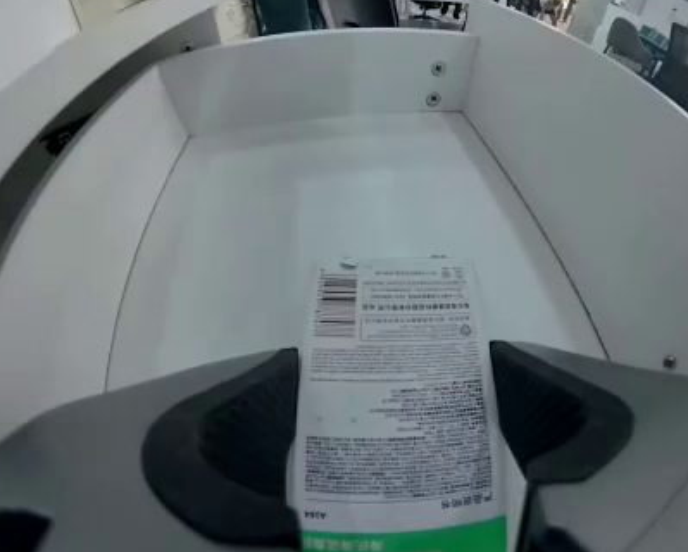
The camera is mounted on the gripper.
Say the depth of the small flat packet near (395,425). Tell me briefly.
Depth: 8.2 cm.
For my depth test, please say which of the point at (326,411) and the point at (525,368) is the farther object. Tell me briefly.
It would be the point at (326,411).
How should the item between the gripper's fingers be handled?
Grip it gently by its two sides so that it isn't crushed or creased.
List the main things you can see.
Gripper fingers, printed packet, white tray, screws, chairs
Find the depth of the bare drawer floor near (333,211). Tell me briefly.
Depth: 17.2 cm.
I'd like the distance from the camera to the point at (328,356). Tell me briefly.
It's roughly 9.4 cm from the lens.
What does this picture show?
A gripper with two dark-padded fingers is around a white and green printed package over an otherwise empty white tray, with chairs in the background.
